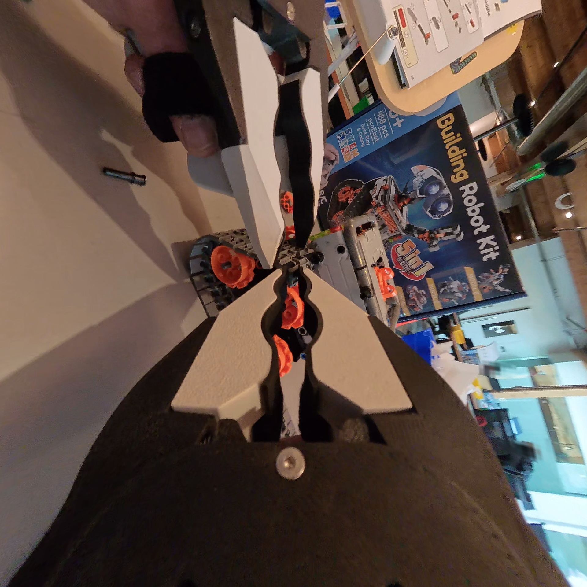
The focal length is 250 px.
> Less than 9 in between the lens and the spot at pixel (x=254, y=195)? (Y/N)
Y
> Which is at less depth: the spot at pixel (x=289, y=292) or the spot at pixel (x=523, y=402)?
spot at pixel (x=289, y=292)
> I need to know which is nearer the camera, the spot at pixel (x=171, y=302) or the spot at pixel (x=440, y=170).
spot at pixel (x=171, y=302)
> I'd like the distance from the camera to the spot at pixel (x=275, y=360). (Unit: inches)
3.0
